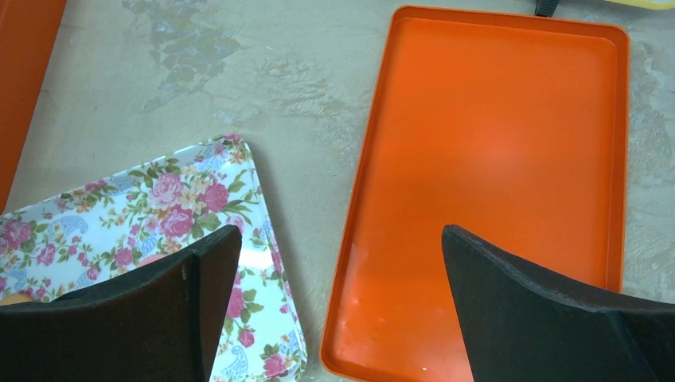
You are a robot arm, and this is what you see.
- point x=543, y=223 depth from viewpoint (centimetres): 27
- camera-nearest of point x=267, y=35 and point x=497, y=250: point x=497, y=250
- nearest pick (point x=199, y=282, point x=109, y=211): point x=199, y=282
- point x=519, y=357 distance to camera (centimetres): 8
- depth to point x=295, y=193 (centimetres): 30
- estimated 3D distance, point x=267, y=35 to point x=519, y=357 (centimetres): 35
